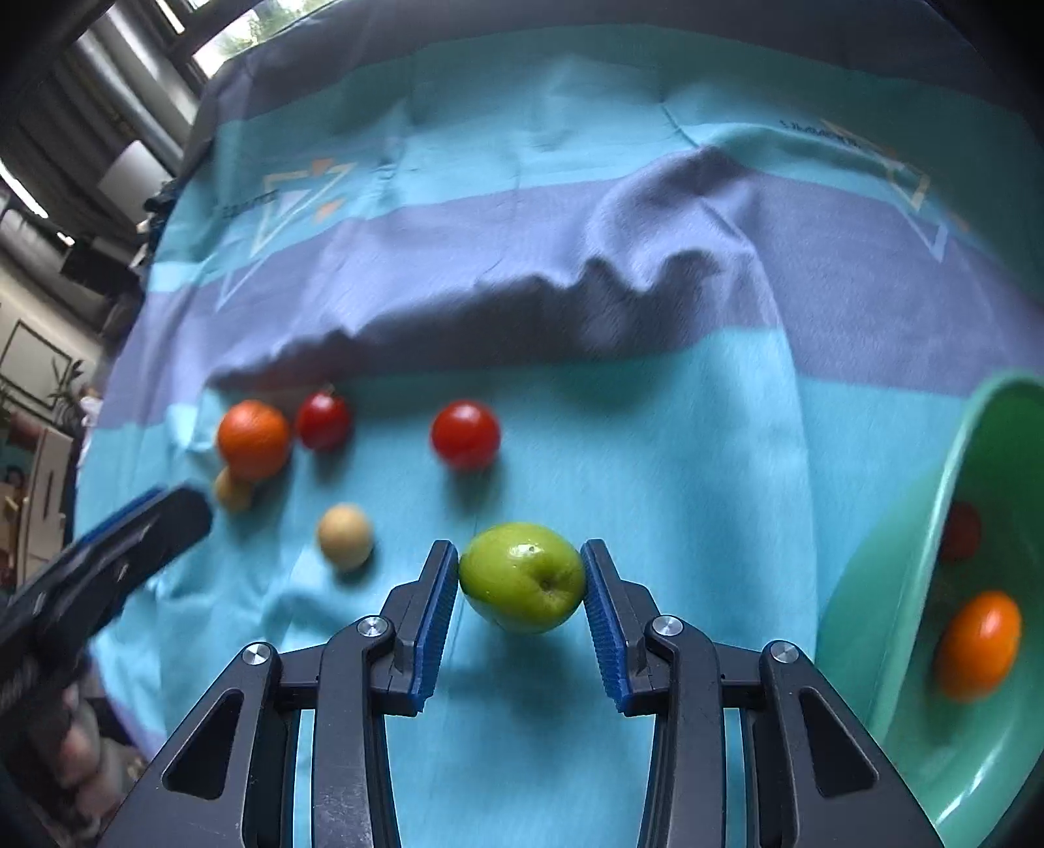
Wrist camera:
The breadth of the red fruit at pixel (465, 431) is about 1.1 in.
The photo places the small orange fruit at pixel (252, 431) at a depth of 6.6 in.
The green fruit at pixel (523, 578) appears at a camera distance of 4.2 in.
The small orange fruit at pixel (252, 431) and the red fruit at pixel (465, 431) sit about 4.4 in from each other.
